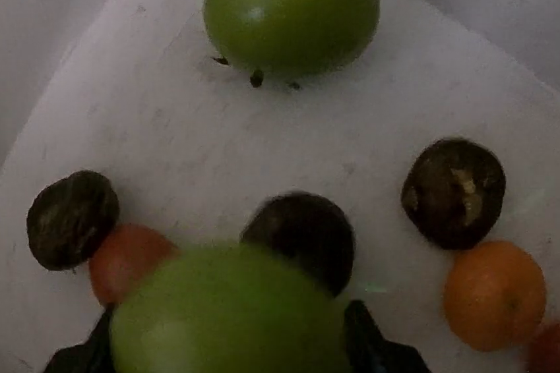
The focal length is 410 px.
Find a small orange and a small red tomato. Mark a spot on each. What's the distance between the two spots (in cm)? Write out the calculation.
Small orange: at (497, 288), depth ~ 11.9 cm
Small red tomato: at (134, 249), depth ~ 13.4 cm
Difference in the image plane ~ 12.6 cm
Depth difference = 13.4 - 11.9 = 1.5 cm
Total distance = sqrt(difference in the image plane**2 + depth difference**2) = sqrt(12.6**2 + 1.5**2) = 12.7 cm
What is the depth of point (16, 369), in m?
0.155
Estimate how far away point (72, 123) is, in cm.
16.9
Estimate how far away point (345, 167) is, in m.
0.158
